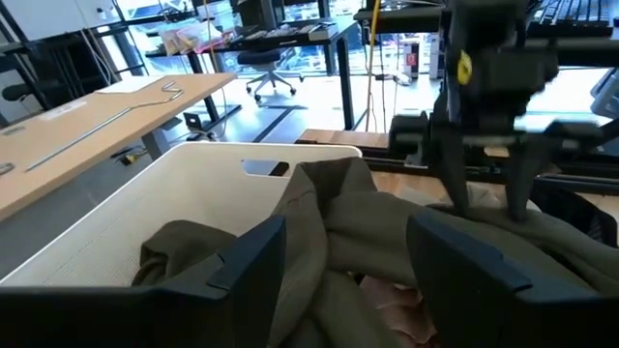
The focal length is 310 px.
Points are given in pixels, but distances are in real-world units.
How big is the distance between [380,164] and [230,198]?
40.5cm

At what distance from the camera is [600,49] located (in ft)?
2.611

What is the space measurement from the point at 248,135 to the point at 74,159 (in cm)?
165.4

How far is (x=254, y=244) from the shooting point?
8.0 centimetres

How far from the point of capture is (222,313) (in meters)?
0.055

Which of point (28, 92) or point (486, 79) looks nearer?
point (486, 79)

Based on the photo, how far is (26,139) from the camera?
116.9cm

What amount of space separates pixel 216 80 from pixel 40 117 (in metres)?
0.807

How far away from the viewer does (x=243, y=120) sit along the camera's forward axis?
2.859m

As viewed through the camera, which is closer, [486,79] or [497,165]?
[486,79]

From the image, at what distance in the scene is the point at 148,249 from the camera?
1.368ft

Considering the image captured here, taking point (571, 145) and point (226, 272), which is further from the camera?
point (571, 145)

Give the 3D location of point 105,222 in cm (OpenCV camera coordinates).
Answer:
(-25.0, 5.6, 37.6)

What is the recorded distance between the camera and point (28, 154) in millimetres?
1038

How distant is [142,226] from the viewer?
1.385ft

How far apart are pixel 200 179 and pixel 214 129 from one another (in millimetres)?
2433

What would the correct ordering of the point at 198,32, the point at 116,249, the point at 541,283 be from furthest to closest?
the point at 198,32 → the point at 116,249 → the point at 541,283

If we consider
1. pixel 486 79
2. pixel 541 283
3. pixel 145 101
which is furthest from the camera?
pixel 145 101

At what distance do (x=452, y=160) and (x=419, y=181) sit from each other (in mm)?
438

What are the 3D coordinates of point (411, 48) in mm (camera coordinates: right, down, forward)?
(1030, -1332, 3239)

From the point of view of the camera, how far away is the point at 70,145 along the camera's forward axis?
3.428 feet

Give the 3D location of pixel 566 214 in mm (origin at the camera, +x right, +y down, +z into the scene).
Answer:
(341, 50, 416)

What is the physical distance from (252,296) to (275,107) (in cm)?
303.2
